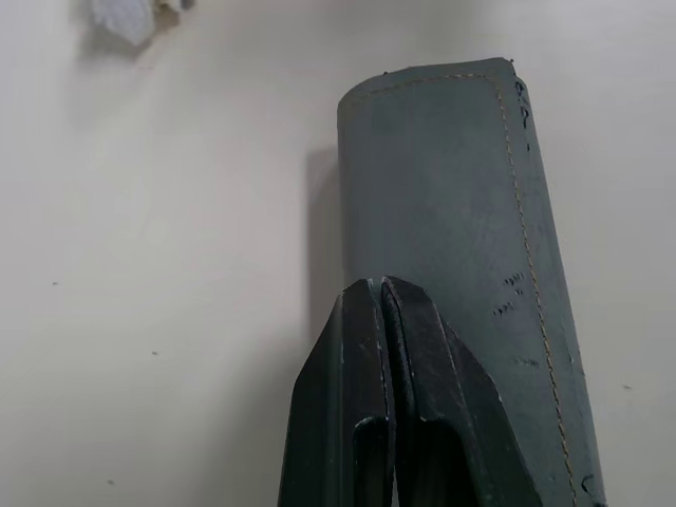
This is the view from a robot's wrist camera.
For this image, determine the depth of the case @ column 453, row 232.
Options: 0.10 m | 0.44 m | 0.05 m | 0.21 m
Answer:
0.10 m
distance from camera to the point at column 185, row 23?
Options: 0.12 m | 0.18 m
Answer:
0.18 m
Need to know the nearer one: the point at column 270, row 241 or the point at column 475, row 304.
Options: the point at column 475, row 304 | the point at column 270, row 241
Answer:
the point at column 475, row 304
